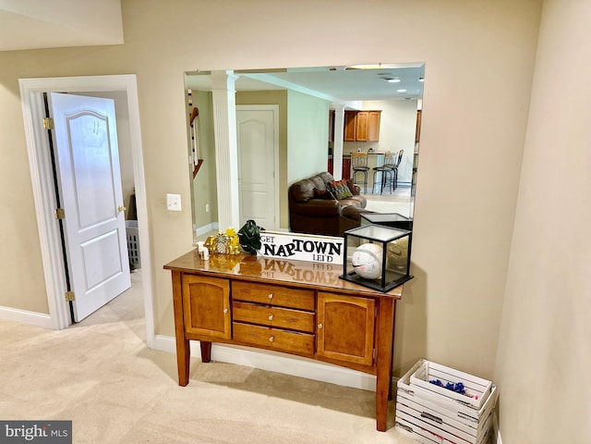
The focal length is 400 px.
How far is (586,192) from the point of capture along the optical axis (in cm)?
123

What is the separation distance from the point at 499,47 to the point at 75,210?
3242 mm

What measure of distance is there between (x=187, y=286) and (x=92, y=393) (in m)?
0.94

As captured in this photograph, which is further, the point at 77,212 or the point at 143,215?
the point at 77,212

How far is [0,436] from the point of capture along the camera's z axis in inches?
85.1

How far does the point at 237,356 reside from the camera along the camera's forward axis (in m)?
2.82

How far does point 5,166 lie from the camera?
310 cm

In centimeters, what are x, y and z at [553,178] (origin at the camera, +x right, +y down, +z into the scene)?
(100, -17, 154)

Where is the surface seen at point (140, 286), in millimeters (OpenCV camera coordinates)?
(-1639, 680, 4203)

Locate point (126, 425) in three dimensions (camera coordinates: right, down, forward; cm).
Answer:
(-95, 114, 223)

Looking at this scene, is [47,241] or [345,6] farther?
[47,241]

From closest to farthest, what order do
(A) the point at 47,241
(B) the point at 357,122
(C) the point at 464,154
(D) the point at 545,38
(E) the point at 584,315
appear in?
(E) the point at 584,315
(D) the point at 545,38
(C) the point at 464,154
(B) the point at 357,122
(A) the point at 47,241

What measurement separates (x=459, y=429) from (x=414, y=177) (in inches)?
52.1

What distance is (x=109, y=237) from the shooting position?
3.82 metres

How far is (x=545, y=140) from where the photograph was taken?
65.9 inches

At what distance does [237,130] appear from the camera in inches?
101

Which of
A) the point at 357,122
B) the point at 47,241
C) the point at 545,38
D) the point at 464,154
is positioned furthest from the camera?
the point at 47,241

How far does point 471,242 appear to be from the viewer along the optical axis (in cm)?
218

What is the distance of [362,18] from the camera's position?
6.93 ft

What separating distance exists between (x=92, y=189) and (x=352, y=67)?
8.49 ft

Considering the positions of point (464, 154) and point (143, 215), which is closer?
point (464, 154)

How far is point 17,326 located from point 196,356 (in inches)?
65.4

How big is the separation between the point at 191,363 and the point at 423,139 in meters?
2.16
